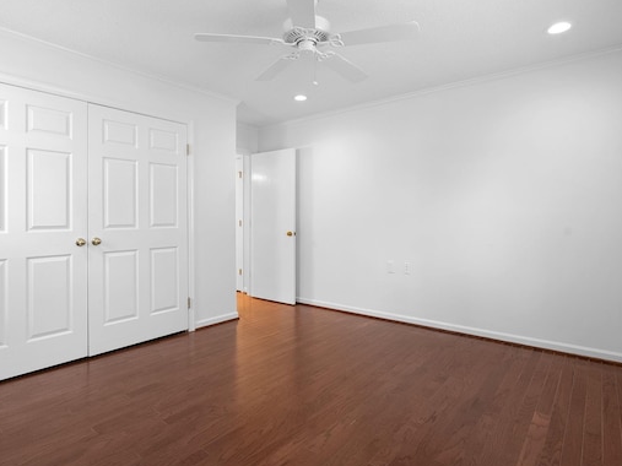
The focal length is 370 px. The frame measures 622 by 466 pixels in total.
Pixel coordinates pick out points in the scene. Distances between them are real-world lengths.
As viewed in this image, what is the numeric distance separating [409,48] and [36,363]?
3.85 metres

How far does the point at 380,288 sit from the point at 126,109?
3289 millimetres

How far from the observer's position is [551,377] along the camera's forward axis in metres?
2.81

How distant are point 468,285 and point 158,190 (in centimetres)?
325

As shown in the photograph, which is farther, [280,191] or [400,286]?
[280,191]

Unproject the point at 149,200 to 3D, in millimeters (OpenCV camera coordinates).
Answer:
(-1557, -310, 3439)

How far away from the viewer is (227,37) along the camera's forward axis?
223 cm

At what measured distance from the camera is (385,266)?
14.3 feet

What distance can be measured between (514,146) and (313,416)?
9.86 ft

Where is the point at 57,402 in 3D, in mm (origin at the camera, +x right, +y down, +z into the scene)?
(-1648, 1101, 2294)

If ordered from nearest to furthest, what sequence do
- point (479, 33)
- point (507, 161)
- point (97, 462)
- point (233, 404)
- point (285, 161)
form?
point (97, 462), point (233, 404), point (479, 33), point (507, 161), point (285, 161)

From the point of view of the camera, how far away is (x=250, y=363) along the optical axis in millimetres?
2980

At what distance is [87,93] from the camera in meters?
3.00

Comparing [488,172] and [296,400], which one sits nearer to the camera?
[296,400]

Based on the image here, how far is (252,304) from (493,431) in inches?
139

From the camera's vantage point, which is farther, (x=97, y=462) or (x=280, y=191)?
(x=280, y=191)

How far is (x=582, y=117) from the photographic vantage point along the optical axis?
3.21 m

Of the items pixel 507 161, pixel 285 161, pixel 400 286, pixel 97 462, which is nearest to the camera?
pixel 97 462

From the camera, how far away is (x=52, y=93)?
279 centimetres

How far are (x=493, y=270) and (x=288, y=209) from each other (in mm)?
2620

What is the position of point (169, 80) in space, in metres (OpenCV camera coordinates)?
(-1.40, -1.51, 3.56)

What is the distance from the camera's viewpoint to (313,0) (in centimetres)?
187

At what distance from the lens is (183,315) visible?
12.3 ft
